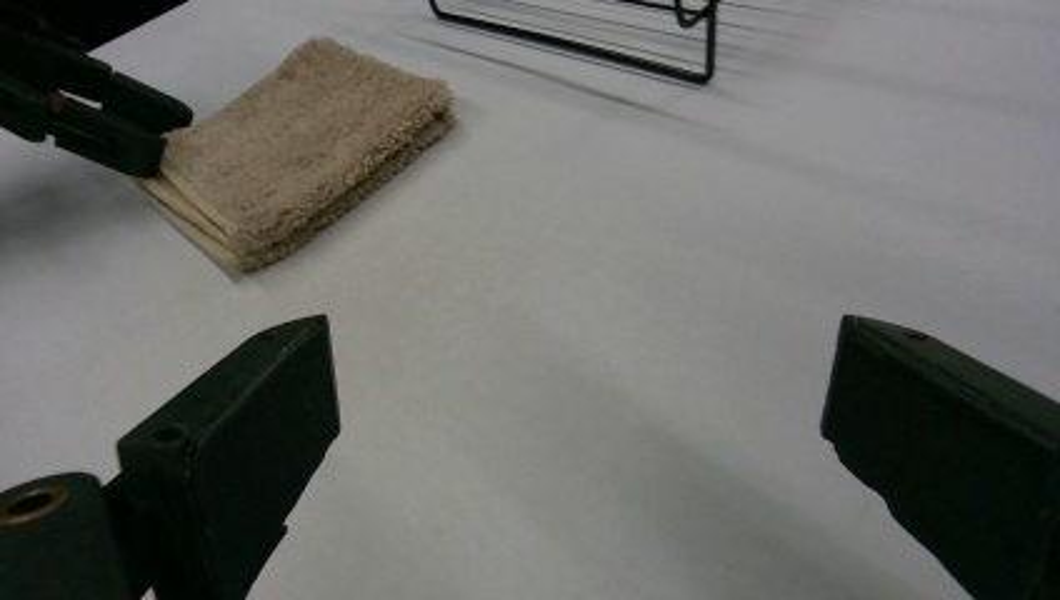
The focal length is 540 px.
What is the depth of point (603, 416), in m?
0.158
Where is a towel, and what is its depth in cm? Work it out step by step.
Position in the image: (281, 161)
Opposite edges: (183, 230), (396, 68)
Size in pixels = sqrt((396 - 183)^2 + (230 - 68)^2) = 268 px
Physical size: about 12.9 cm
Distance = focal length * physical size / size in pixels = 540 * 12.9 / 268 = 26.0 cm
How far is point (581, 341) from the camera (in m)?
0.176
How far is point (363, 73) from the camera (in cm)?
28.6
